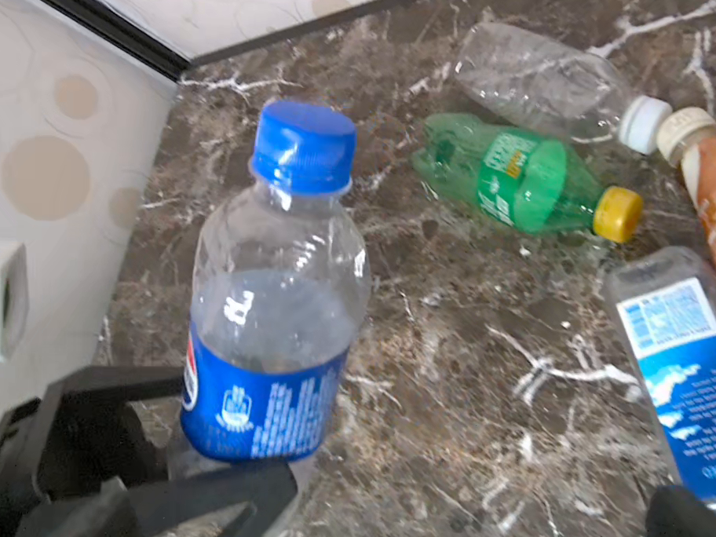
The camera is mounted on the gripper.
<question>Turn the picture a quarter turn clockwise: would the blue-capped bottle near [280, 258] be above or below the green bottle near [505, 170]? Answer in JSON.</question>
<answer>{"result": "above"}</answer>
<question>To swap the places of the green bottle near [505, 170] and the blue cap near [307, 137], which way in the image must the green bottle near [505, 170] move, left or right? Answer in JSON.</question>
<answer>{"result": "left"}</answer>
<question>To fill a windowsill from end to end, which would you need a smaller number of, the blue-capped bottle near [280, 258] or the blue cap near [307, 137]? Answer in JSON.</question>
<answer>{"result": "the blue-capped bottle"}</answer>
